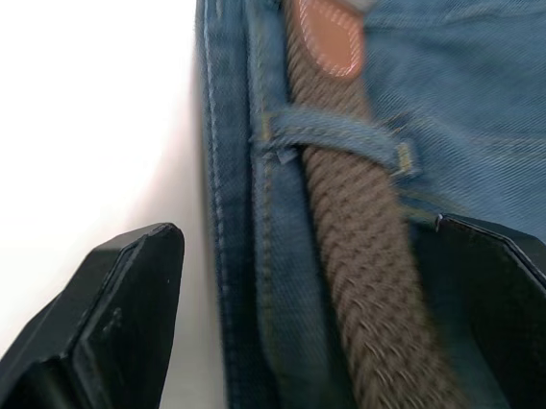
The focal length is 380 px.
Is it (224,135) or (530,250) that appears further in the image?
(224,135)

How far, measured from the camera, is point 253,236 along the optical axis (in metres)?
0.094

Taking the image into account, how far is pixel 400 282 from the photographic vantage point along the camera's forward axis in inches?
3.24

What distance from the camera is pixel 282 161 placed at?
0.094 metres

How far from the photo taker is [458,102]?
4.62 inches

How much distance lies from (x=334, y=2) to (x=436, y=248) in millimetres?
81

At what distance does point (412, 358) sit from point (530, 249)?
0.031 metres

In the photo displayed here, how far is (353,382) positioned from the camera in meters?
0.075

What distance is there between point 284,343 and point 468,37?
0.122m

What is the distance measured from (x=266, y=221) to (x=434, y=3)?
10.8 centimetres

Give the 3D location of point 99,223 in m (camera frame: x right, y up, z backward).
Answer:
(-0.048, -0.005, -0.106)

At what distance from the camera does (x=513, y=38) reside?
0.431 feet

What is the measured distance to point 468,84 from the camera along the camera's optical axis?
12.1 centimetres

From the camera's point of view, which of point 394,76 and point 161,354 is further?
point 394,76

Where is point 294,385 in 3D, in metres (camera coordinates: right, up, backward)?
(0.005, -0.040, -0.083)

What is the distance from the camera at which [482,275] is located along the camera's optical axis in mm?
77

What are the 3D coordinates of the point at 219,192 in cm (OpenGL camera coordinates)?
(-1.4, 0.3, -9.9)

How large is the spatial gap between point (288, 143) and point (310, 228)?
0.072 feet

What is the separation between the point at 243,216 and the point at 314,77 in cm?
4.4

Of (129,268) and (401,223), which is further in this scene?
(401,223)

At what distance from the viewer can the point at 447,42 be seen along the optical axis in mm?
127
